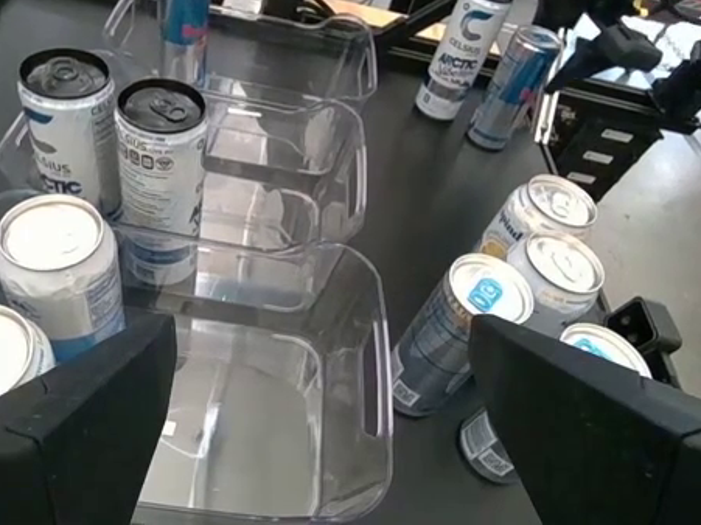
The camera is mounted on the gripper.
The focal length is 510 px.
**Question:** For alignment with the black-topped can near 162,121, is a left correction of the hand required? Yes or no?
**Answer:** yes

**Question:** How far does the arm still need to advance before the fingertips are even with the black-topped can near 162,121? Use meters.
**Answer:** about 0.209 m

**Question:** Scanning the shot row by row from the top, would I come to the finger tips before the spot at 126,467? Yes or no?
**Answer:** yes

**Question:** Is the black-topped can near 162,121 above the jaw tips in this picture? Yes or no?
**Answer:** yes

